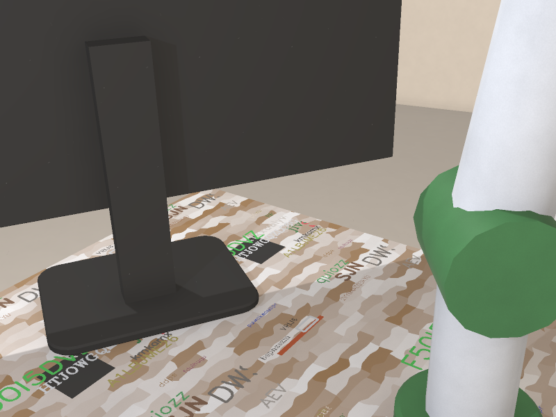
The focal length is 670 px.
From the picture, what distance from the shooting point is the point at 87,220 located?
2.422 m

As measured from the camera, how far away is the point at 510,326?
17.02 inches

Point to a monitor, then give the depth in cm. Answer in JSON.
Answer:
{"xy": [176, 131], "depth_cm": 68.1}

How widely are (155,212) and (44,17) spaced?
0.689 ft

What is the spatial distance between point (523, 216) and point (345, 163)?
38.1 centimetres

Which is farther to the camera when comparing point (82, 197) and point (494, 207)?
point (82, 197)

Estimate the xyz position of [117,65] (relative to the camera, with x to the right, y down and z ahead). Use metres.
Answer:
(-0.145, -0.129, 0.606)

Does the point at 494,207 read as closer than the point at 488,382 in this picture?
Yes

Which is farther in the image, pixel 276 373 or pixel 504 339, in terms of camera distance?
pixel 276 373

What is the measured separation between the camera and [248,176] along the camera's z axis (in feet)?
2.407

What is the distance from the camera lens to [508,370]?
1.542 feet

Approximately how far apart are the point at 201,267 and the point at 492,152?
438mm

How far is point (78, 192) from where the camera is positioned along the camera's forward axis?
2.191 ft

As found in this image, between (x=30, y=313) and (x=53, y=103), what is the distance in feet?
0.768

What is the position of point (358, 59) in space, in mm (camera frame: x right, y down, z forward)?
(87, -161, 727)

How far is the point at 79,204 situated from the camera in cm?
67.3

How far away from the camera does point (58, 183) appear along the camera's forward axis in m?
0.656

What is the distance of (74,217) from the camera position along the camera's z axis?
2.449m
